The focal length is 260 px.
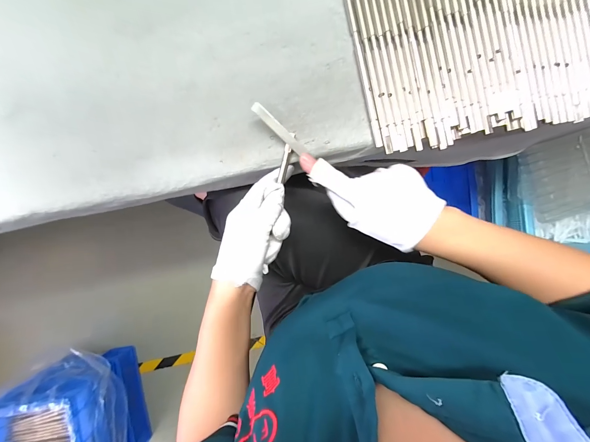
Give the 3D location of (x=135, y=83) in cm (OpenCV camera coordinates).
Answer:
(-17.4, -15.0, 28.1)

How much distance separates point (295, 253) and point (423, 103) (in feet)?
0.756

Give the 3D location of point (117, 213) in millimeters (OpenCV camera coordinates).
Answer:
(-860, -35, 1257)

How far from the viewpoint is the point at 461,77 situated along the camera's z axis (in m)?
0.262

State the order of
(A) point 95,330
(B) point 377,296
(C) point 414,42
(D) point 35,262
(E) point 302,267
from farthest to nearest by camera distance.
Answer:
(A) point 95,330, (D) point 35,262, (E) point 302,267, (C) point 414,42, (B) point 377,296

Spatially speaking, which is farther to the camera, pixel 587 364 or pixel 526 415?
pixel 587 364

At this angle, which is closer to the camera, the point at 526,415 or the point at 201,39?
the point at 526,415

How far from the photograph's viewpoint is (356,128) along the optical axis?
0.909ft

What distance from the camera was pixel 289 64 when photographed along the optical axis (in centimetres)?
27.5

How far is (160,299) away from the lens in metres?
1.468

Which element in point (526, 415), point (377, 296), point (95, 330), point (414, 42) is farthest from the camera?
point (95, 330)

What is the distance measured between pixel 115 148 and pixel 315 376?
0.301 meters

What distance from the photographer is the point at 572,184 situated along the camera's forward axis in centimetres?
55.7

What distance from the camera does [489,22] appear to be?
0.261m

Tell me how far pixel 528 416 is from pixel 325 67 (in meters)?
0.308

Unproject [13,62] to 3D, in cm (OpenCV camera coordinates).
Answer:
(-29.7, -16.8, 27.3)

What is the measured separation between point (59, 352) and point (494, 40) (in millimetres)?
1651

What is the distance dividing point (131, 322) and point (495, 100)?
1.648m

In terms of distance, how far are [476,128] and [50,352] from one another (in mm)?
1611

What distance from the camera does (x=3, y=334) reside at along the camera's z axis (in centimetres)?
102.4

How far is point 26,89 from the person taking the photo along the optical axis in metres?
0.276

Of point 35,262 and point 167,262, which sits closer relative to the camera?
point 35,262

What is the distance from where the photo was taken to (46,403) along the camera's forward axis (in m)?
0.714
